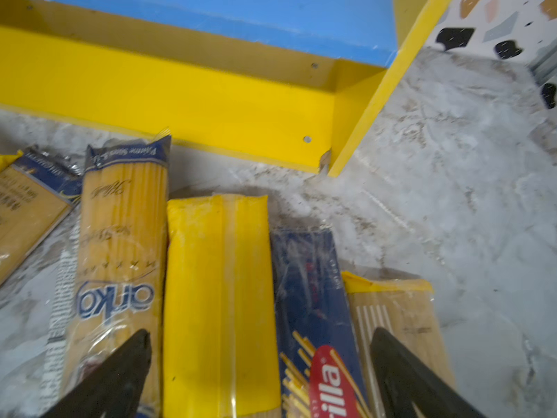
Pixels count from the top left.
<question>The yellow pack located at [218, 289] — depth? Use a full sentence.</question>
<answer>The depth of the yellow pack located at [218, 289] is 16.5 cm.</answer>
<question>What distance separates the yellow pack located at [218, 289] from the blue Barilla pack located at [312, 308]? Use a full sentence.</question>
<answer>The distance from the yellow pack located at [218, 289] to the blue Barilla pack located at [312, 308] is 7.4 cm.</answer>
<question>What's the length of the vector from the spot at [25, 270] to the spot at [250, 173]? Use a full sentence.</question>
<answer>A straight line from the spot at [25, 270] to the spot at [250, 173] would be 23.2 cm long.</answer>
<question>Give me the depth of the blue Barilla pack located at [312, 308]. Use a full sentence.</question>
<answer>Relative to the camera, the blue Barilla pack located at [312, 308] sits at a depth of 18.4 cm.</answer>
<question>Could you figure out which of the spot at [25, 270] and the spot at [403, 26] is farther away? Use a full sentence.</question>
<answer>Of the two, the spot at [25, 270] and the spot at [403, 26], the farther is the spot at [25, 270].</answer>
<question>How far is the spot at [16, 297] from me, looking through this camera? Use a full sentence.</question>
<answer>Looking through the camera, the spot at [16, 297] is about 19.0 cm away.</answer>
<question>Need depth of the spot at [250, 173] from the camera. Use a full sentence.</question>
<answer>Measured from the camera, the spot at [250, 173] is 27.2 cm away.</answer>
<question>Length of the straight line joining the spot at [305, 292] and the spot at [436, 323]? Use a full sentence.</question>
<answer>The distance of the spot at [305, 292] from the spot at [436, 323] is about 11.9 cm.</answer>
